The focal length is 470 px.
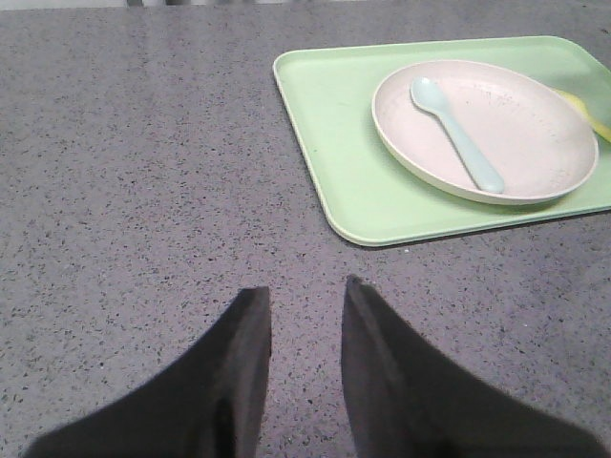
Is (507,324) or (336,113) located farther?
(336,113)

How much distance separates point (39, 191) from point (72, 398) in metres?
0.172

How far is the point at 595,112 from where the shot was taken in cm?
49.1

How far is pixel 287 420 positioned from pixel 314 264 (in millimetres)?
108

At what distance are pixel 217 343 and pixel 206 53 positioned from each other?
477mm

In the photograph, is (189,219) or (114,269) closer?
(114,269)

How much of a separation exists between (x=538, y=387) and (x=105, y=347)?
0.265 metres

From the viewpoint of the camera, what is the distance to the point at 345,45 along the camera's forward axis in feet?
1.802

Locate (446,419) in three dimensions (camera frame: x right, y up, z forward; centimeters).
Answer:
(1.8, -2.8, 6.2)

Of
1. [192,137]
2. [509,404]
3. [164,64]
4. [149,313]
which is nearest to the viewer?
[509,404]

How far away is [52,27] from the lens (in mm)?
526

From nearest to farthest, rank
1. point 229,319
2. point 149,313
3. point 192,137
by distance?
1. point 229,319
2. point 149,313
3. point 192,137

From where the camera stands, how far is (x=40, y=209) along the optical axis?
0.351 m

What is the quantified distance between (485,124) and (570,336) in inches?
8.51

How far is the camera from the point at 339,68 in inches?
20.04

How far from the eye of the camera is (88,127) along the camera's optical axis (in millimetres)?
417

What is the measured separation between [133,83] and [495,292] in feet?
1.248

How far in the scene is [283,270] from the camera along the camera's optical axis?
0.331 metres

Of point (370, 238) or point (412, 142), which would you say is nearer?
point (370, 238)

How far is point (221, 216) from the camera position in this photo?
36.0cm

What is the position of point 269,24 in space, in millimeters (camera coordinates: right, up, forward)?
(-44, 222, 569)

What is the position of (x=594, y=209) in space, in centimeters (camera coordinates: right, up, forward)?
(23.3, -0.1, 38.2)

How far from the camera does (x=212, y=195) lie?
1.226ft
